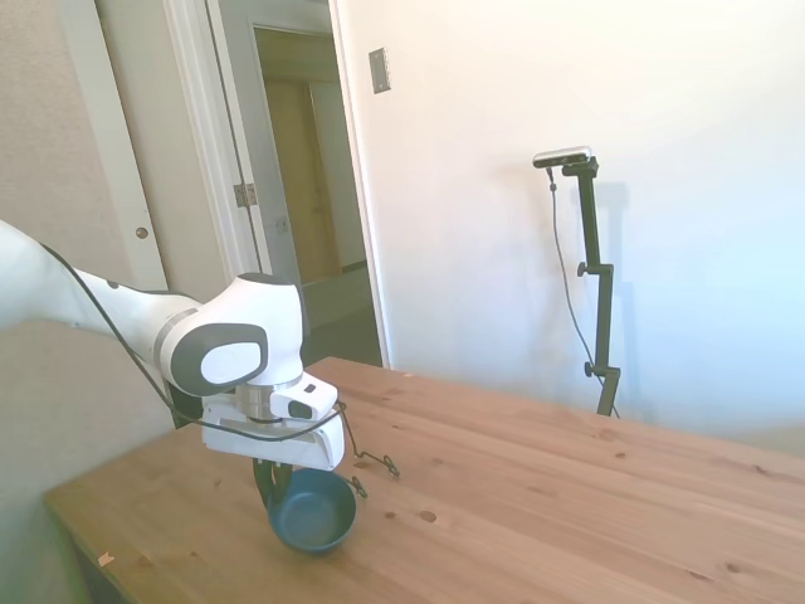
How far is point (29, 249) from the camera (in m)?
0.417
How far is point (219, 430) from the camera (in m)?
0.677
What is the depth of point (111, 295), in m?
0.562
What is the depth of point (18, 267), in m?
0.402
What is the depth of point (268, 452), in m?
0.667
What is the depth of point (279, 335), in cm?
60.2
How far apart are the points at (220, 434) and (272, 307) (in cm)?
21.7
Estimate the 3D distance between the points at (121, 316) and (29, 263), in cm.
17.1
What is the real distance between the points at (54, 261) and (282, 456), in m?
0.353
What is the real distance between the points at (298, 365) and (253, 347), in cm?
9.2
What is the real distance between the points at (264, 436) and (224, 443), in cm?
6.5
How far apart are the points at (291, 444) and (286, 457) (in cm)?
2.2
